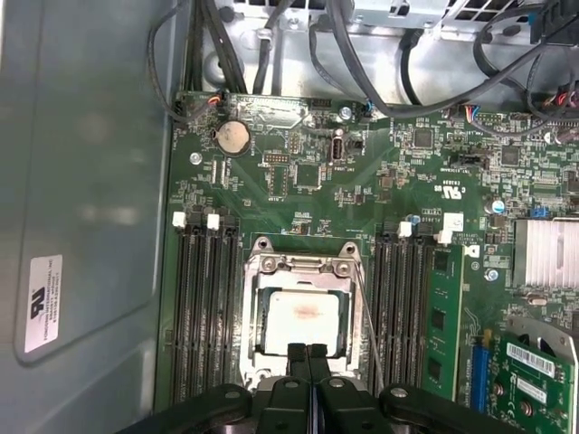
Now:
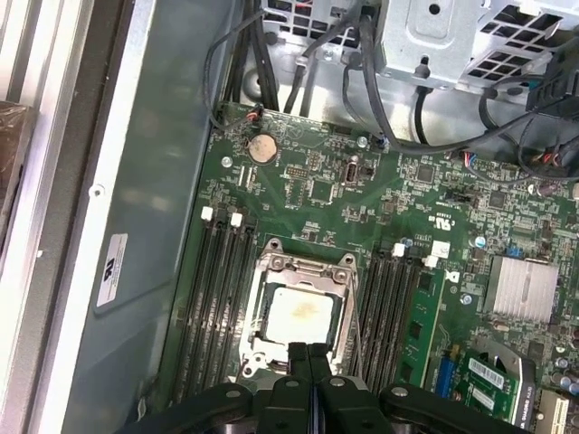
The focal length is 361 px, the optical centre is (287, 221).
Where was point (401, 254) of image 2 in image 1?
[408, 234]
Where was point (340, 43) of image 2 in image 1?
[304, 7]
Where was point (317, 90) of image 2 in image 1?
[288, 64]
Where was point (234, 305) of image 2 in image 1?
[227, 318]
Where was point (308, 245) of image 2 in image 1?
[302, 239]
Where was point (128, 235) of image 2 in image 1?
[65, 256]
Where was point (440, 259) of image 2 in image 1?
[454, 233]
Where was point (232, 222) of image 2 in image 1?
[209, 225]
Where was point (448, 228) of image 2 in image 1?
[458, 196]
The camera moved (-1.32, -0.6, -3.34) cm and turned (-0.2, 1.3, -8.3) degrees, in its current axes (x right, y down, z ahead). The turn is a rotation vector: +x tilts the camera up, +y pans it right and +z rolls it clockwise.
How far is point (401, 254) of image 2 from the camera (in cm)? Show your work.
In image 1: (408, 234)
Lens distortion: small
With the camera's turn undone = (408, 234) rotated by (0.2, -1.3, 8.3) degrees = (396, 249)
Parallax in x = 396 - 401 = -5 px, too small to triangulate
Depth ≈ 24.9 cm
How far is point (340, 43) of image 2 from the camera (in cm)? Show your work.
In image 1: (304, 7)
Lens distortion: small
With the camera's turn undone = (304, 7) rotated by (0.2, -1.3, 8.3) degrees = (327, 10)
Parallax in y = 10 - 43 = -33 px
Pixels from centre = 10 - 221 = -211 px
Depth = (focal length · move down - pixels from centre · move ahead) / parallax = (361 · (-0.6) - (-211) · (-3.34)) / (-33) = (-216.6 - 704.74) / (-33) = -921.34 / (-33) = 27.9 cm
